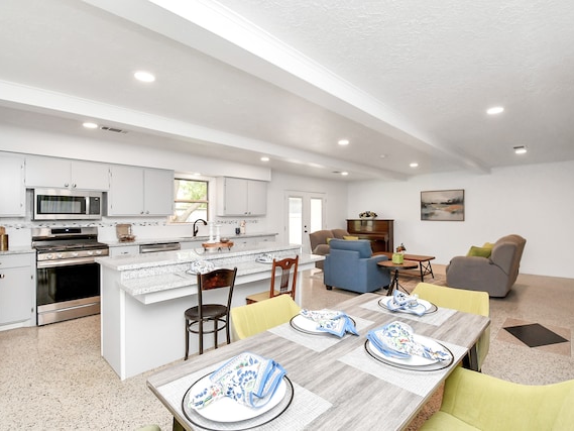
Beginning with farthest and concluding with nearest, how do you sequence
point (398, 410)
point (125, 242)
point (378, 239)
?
1. point (378, 239)
2. point (125, 242)
3. point (398, 410)

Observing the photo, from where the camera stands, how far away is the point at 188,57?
2.19 m

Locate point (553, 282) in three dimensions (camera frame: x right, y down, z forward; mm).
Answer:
(5164, 1291, 6036)

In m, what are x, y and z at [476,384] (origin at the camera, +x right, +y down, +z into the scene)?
(0.83, 0.74, 1.36)

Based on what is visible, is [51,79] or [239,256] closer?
[51,79]

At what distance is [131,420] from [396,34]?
9.77 ft

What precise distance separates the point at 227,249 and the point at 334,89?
2.11 m

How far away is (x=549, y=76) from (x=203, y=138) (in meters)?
3.42

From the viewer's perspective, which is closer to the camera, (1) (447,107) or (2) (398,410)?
(2) (398,410)

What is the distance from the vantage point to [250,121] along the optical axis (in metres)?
3.64

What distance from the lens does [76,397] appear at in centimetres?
231

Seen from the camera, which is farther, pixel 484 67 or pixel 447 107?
pixel 447 107

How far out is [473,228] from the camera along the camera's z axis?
751cm

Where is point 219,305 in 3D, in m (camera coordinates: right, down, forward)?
(-0.60, 0.80, 2.76)

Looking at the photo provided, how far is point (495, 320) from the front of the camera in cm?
390

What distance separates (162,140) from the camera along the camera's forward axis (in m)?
4.49

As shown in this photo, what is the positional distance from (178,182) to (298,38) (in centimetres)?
449

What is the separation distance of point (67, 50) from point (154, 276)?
1.77 m

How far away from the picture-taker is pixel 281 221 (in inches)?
305

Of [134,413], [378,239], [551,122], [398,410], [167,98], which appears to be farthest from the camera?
[378,239]

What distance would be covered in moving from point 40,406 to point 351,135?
13.7 ft

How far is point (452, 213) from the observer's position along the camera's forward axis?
25.6 ft

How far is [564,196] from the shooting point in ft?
21.0
